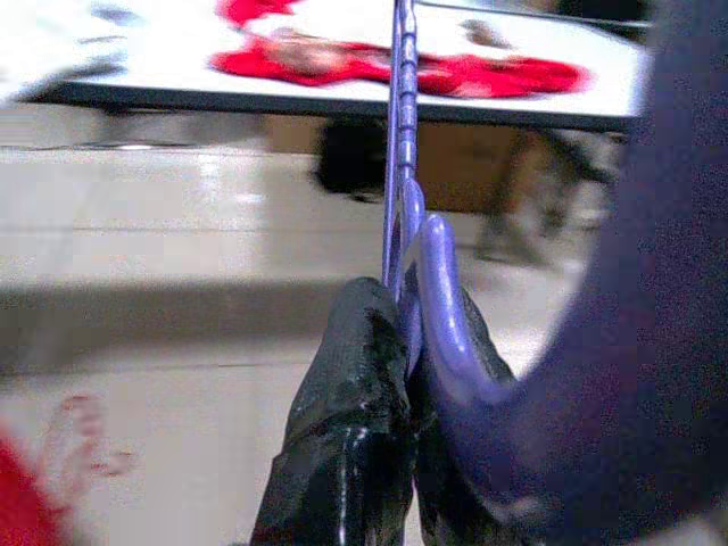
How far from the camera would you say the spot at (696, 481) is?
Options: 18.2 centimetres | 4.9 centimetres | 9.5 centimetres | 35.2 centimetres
4.9 centimetres
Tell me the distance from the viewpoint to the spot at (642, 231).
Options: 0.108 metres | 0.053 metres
0.053 metres
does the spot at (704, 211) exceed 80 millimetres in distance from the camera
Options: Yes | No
No
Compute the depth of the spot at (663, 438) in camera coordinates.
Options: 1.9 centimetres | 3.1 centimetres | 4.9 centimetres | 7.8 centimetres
4.9 centimetres
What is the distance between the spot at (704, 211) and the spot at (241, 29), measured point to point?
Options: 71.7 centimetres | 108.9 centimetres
71.7 centimetres
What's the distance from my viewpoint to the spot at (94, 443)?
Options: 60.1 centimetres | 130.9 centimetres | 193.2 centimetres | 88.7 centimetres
88.7 centimetres
